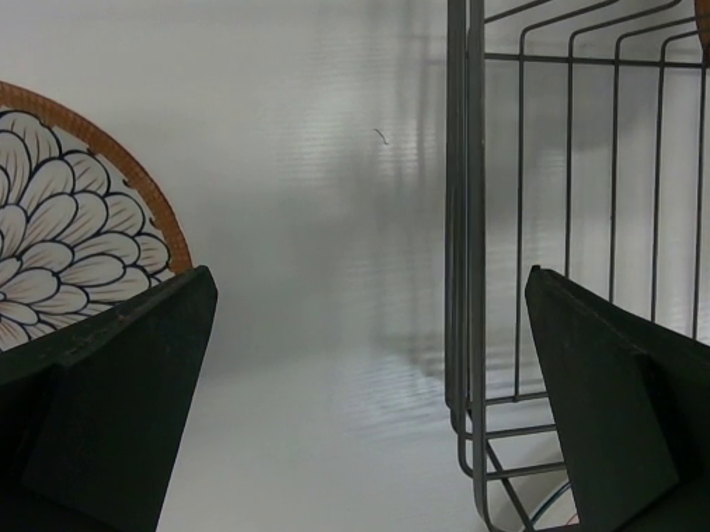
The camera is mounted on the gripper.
fingertip proximity the scale-patterned plate at column 58, row 228 or the dish rack at column 606, row 167 - the scale-patterned plate
